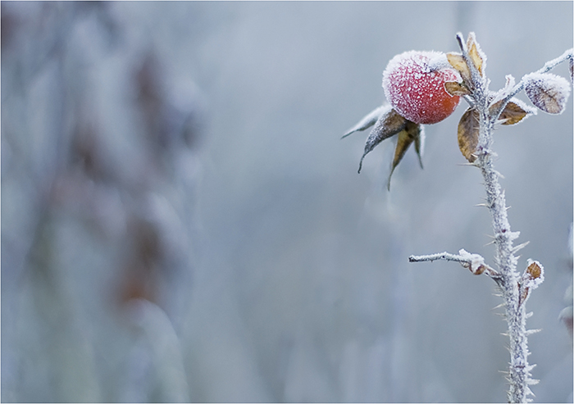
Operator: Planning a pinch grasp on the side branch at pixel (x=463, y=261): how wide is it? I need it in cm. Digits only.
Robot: 0.3
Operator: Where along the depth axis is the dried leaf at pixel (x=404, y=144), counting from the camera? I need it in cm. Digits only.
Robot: 19.0
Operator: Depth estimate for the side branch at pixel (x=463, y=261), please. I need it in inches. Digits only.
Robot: 5.3
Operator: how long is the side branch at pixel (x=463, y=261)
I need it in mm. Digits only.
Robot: 21
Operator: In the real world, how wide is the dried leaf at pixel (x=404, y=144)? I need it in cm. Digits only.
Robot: 0.4
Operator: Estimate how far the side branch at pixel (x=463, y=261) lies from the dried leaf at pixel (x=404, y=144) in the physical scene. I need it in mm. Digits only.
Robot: 64
